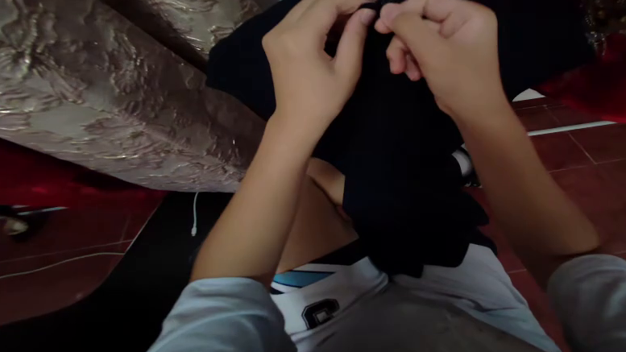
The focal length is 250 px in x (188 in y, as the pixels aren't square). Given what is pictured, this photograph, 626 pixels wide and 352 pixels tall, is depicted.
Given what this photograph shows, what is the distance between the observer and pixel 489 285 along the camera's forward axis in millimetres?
413

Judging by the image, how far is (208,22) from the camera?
0.370 meters

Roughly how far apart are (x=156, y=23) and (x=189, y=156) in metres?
0.273

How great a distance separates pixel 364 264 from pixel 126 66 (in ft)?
1.687

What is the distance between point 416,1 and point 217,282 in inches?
13.48

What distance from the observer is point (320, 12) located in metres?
0.143

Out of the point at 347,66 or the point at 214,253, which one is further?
the point at 214,253

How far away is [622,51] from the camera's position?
16.9 cm

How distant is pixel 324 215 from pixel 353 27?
38.4 cm

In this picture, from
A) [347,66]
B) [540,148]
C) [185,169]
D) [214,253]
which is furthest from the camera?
[540,148]

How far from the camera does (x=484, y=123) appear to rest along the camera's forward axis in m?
0.158

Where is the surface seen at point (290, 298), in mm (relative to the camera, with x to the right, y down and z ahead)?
(-24, 237, 467)

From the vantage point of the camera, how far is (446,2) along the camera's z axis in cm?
12.9

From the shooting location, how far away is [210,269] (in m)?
0.293

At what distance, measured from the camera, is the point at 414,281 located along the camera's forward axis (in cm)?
44.8

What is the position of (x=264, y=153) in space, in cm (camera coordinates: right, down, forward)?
(-4.0, -2.8, 23.9)

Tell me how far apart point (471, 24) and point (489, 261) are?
48.7 cm

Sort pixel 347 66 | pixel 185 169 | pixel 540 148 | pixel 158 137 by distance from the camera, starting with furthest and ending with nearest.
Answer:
1. pixel 540 148
2. pixel 185 169
3. pixel 158 137
4. pixel 347 66

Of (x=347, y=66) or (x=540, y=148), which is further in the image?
(x=540, y=148)

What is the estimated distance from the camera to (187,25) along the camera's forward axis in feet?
1.216

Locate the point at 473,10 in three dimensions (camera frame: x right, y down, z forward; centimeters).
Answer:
(10.0, -13.8, 12.1)

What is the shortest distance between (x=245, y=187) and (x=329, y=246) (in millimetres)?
274
